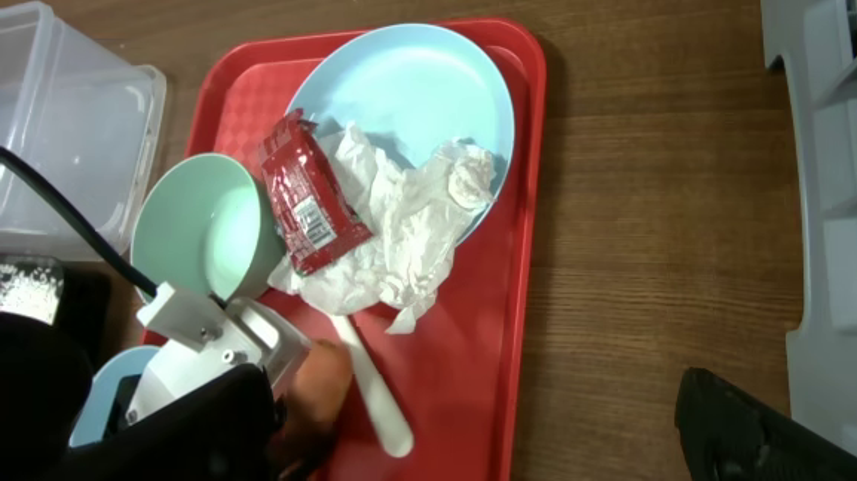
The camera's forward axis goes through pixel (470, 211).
[request] Position of the red wrapper w.r.t. the fingertips, camera axes x forward, y left, z up, in cm.
[reply] (21.5, 9.4, 2.4)
